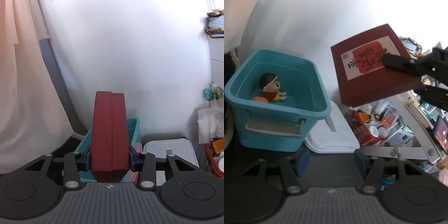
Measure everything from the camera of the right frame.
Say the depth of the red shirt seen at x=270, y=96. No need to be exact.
37 cm.
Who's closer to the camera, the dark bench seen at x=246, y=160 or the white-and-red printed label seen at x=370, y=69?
The white-and-red printed label.
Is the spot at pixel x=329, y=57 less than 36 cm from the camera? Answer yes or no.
No.
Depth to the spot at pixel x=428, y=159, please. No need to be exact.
31 cm.
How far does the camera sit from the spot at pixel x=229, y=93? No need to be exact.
14 cm.
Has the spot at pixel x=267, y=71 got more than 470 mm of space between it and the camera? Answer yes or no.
No.
